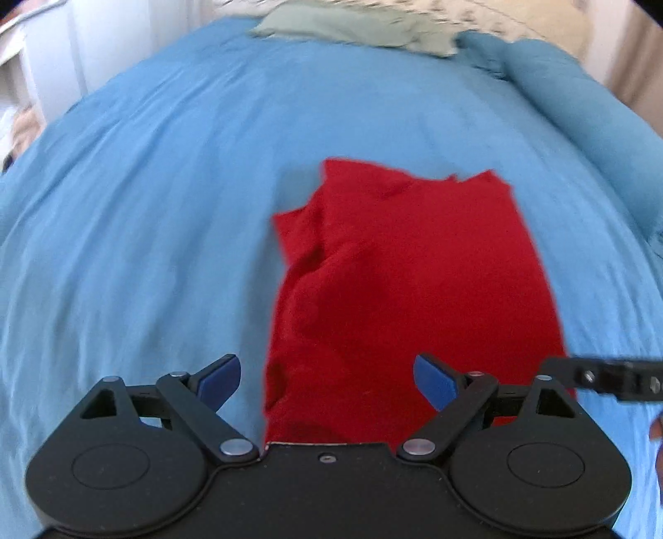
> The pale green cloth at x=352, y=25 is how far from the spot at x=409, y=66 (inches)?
12.1
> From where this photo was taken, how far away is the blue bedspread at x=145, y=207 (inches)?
10.4
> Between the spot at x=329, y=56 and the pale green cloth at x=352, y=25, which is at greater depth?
pale green cloth at x=352, y=25
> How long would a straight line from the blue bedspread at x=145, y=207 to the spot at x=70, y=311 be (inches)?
5.1
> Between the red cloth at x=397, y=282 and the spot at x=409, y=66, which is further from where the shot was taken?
spot at x=409, y=66
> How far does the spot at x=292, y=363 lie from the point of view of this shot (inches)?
7.6
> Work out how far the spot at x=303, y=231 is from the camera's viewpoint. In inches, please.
10.2
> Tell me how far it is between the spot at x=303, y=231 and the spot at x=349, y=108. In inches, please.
11.5
